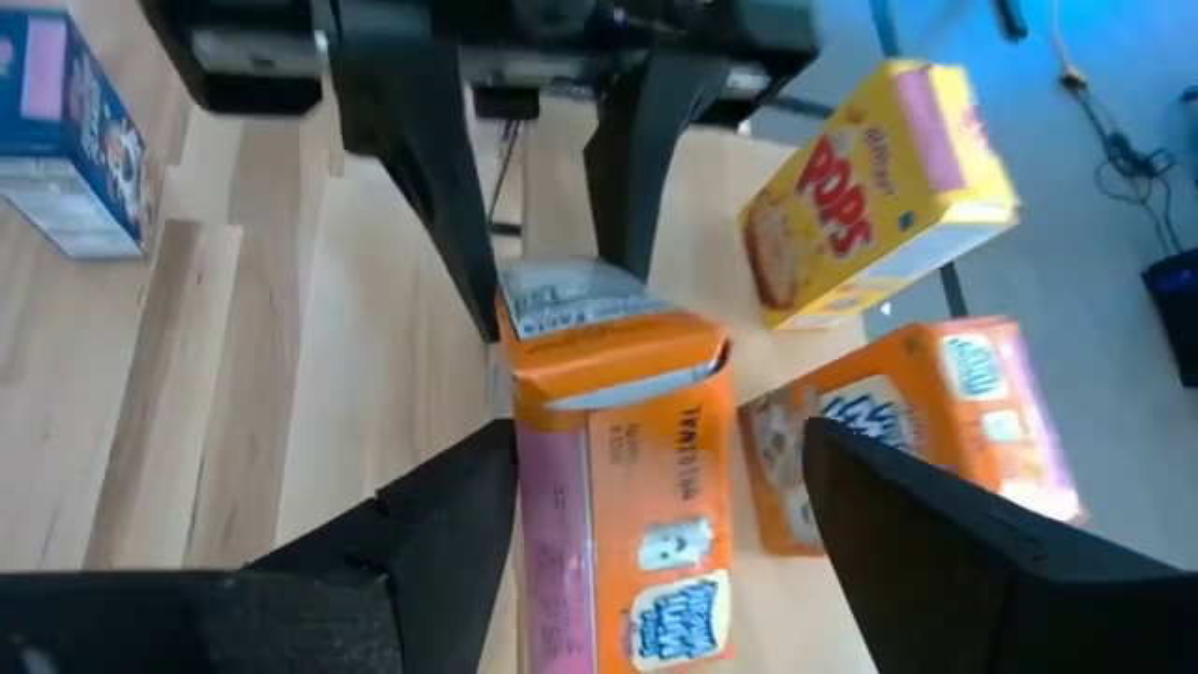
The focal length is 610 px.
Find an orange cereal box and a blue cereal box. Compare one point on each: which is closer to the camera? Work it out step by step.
Orange cereal box: pixel (618, 356), depth ~ 9.9 cm
Blue cereal box: pixel (77, 169), depth ~ 28.9 cm
Compare the depths: 9.9 < 28.9
Closer: orange cereal box
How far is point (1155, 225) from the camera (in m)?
2.318
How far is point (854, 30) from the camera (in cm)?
217.7
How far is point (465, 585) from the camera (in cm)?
7.8
